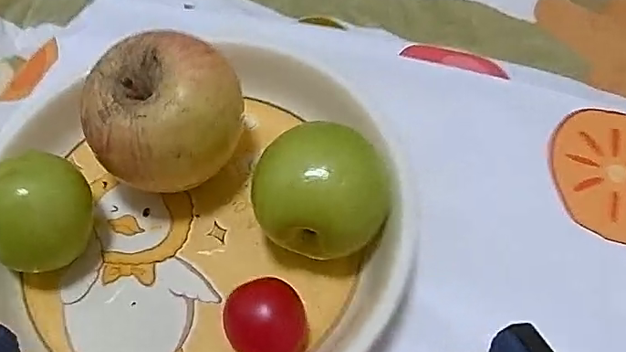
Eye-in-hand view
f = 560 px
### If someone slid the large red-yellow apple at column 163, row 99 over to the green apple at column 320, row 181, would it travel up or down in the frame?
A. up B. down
B

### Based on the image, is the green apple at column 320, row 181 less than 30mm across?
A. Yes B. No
B

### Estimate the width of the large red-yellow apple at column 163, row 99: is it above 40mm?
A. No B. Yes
B

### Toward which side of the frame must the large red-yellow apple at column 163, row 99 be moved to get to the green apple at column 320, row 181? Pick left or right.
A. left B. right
B

